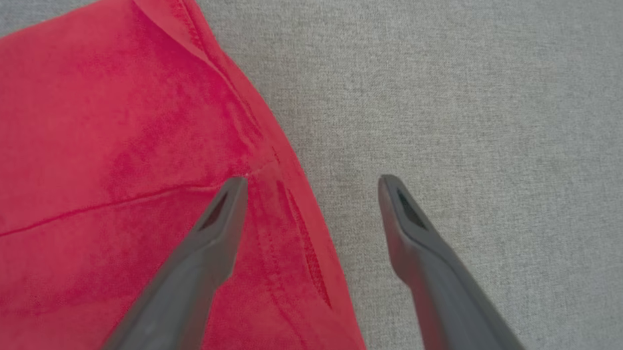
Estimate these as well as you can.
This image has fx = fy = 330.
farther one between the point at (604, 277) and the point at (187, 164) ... The point at (604, 277)
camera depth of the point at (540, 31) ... 19.3 cm
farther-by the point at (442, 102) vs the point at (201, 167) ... 3.0 cm
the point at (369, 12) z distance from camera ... 17.3 cm
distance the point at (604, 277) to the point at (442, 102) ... 13.9 cm
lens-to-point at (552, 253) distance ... 17.1 cm
